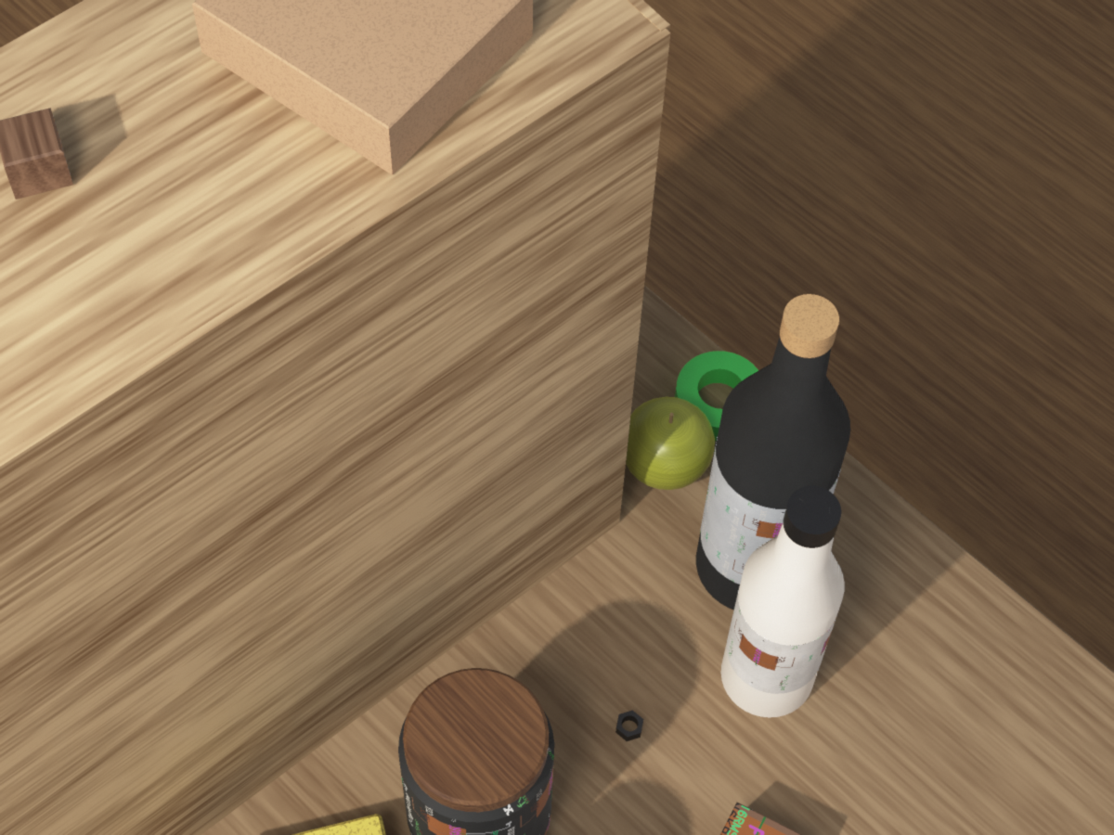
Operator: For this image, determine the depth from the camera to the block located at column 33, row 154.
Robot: 85.9 cm
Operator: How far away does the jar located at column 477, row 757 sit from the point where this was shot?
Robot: 114.1 cm
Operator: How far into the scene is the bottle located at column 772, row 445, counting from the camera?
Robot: 115.8 cm
